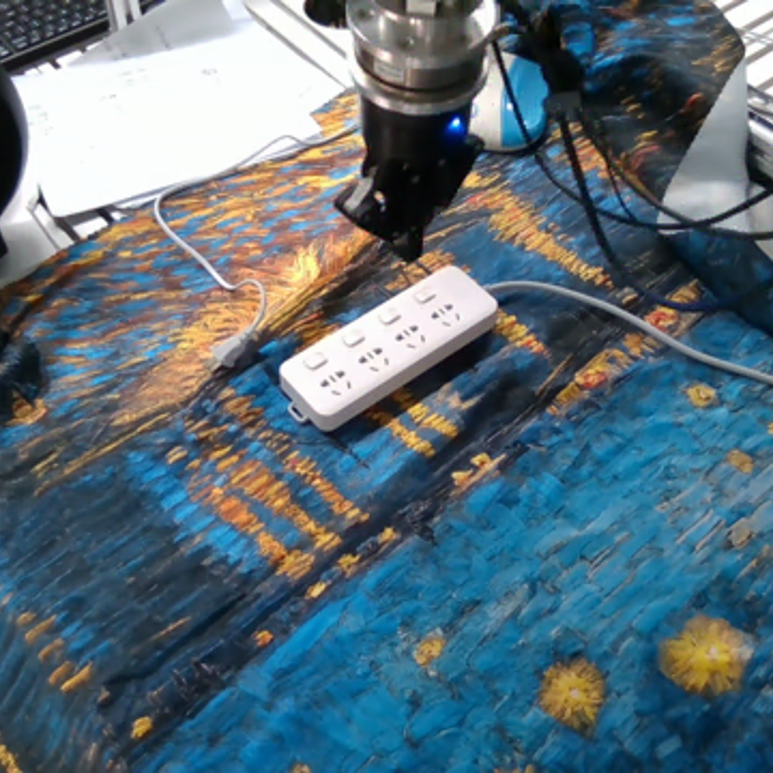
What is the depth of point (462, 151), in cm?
71.5
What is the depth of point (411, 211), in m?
0.70
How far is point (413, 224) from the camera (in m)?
0.73
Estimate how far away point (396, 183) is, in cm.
67.9
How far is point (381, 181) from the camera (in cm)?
66.5
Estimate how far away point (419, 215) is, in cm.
72.8
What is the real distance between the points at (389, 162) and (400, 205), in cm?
5.1
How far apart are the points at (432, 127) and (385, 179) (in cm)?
5.7
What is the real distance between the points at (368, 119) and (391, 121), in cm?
2.2
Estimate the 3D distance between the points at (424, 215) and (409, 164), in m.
0.06
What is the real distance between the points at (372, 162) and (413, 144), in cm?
4.1
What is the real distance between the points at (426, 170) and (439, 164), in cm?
1.3
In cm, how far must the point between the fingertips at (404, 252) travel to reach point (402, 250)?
1.7
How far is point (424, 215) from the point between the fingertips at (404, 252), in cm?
4.8
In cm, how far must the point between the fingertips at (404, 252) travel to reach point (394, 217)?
5.6
